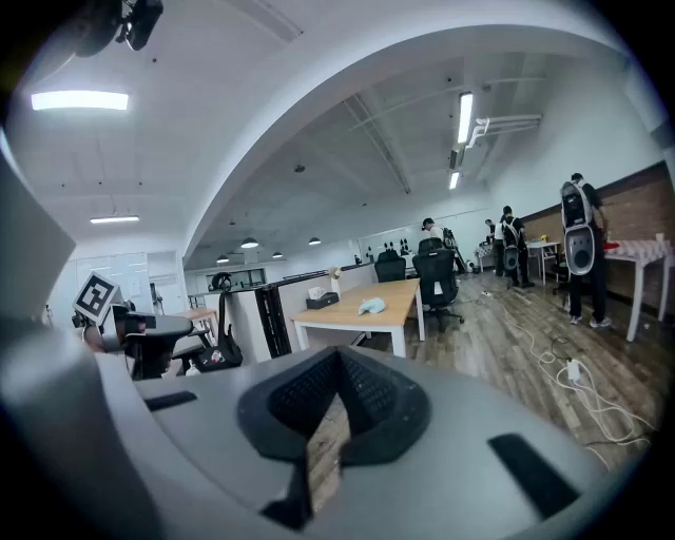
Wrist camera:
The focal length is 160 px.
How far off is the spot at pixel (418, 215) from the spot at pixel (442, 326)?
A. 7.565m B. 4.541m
B
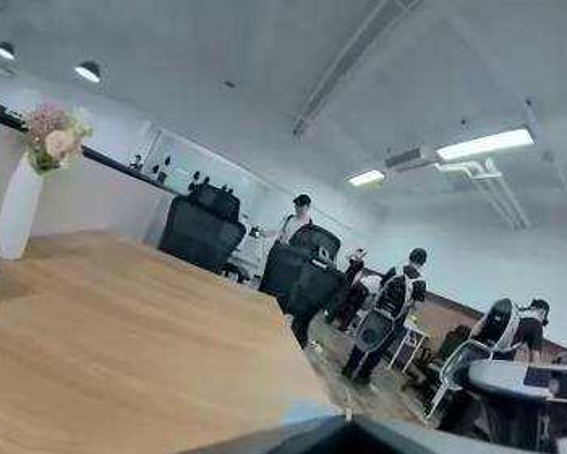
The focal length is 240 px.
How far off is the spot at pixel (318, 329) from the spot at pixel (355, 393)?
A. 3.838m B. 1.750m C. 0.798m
B
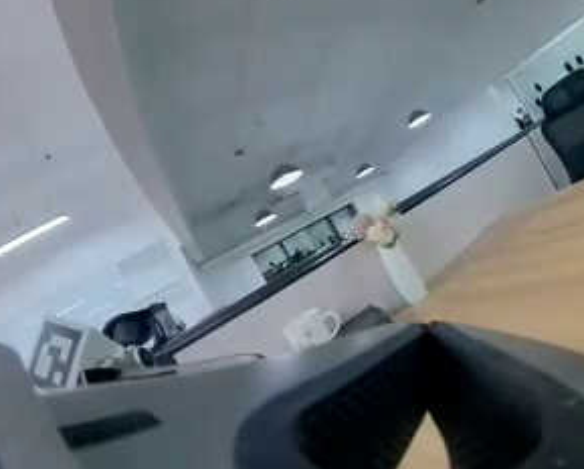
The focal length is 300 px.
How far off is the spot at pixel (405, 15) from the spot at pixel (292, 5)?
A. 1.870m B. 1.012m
A
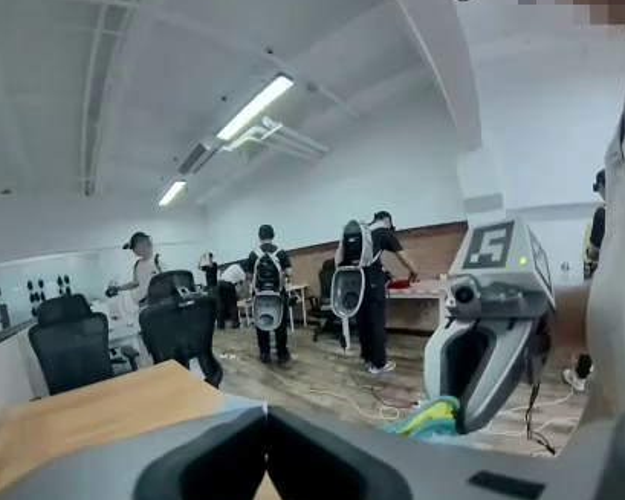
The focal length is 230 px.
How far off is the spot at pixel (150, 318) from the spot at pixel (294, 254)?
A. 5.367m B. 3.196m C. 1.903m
B
